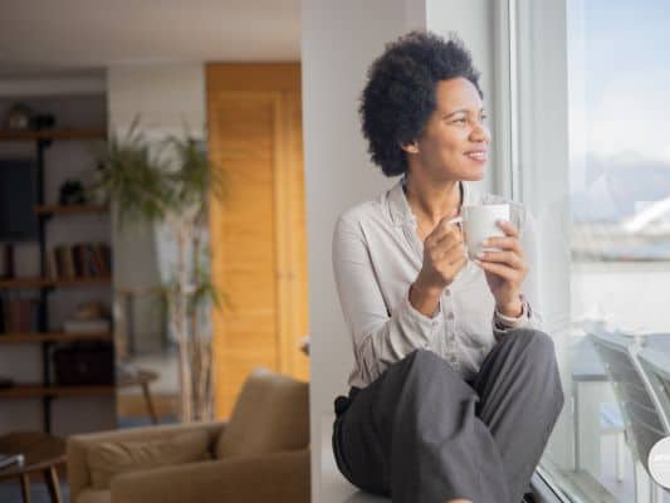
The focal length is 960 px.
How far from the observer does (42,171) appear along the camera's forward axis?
6.81 m

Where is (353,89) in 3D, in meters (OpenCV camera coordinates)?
(0.05, -0.47, 2.79)

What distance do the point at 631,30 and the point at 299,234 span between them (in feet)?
16.4

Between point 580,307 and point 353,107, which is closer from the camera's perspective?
point 580,307

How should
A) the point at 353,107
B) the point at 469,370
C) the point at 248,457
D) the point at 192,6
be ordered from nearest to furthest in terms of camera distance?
the point at 469,370 → the point at 353,107 → the point at 248,457 → the point at 192,6

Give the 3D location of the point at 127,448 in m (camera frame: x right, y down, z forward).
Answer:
(-0.84, 0.80, 3.92)

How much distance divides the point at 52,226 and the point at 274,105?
186 cm

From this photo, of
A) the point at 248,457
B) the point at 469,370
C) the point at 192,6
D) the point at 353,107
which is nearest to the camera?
the point at 469,370

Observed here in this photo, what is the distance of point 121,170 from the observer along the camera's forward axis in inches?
238

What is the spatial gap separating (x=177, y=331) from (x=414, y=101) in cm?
460

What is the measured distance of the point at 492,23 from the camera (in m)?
2.43

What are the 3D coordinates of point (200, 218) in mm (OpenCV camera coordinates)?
(-864, -214, 6179)

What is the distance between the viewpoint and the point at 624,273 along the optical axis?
59.6 inches

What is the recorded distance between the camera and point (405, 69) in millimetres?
1729

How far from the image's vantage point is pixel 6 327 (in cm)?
679

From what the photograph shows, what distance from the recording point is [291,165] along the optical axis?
6.39 meters

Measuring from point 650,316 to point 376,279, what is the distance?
58cm

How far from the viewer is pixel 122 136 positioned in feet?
20.3

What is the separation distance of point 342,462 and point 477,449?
16.4 inches

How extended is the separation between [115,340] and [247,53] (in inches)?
80.3

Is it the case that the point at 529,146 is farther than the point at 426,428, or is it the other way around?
the point at 529,146

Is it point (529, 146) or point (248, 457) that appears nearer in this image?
point (529, 146)

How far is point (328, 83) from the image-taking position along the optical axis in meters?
2.81
